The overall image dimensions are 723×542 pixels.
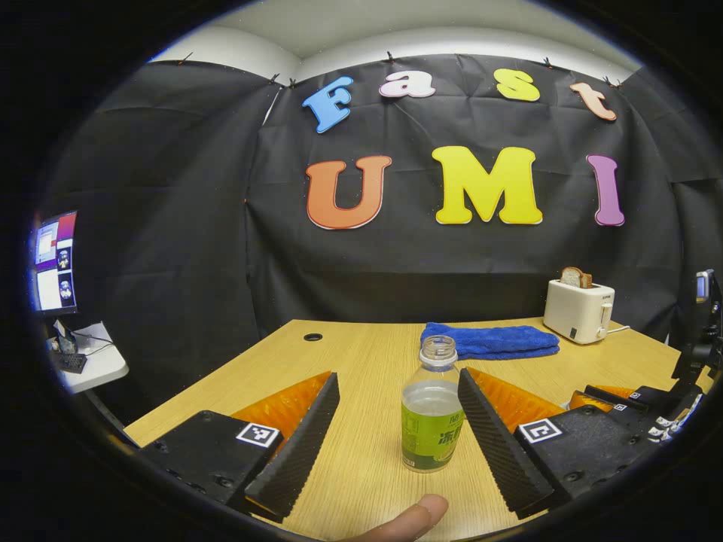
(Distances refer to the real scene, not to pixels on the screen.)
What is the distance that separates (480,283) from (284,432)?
0.664 metres

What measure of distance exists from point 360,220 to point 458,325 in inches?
18.27

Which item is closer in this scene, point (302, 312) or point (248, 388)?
point (248, 388)

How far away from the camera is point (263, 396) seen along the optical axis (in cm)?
34.9

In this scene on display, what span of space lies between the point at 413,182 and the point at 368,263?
1.011ft

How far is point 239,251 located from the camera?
0.771 meters

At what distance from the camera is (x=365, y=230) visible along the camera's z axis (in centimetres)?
71.6

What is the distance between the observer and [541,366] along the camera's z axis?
34.8 cm

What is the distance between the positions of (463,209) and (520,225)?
0.583 feet

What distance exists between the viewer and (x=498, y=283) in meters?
0.609

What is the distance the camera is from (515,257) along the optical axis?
58.4 centimetres

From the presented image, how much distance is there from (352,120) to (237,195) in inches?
20.05

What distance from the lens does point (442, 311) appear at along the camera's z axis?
67.7 centimetres

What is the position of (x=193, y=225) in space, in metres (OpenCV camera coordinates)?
(-0.554, -0.169, 0.636)

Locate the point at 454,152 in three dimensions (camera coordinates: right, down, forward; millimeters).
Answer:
(267, -413, 608)

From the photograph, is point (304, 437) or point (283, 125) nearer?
point (304, 437)

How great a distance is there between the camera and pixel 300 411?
9.6cm

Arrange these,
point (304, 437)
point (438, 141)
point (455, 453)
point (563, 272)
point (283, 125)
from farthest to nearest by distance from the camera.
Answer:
point (283, 125), point (438, 141), point (563, 272), point (455, 453), point (304, 437)

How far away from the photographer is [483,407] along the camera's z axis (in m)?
0.086

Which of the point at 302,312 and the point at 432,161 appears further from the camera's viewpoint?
the point at 302,312

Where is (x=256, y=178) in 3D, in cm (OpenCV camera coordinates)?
(-40.9, -39.2, 79.3)

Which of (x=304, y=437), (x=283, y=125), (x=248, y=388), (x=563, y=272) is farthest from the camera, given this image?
(x=283, y=125)

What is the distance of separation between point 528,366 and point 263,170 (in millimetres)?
1053
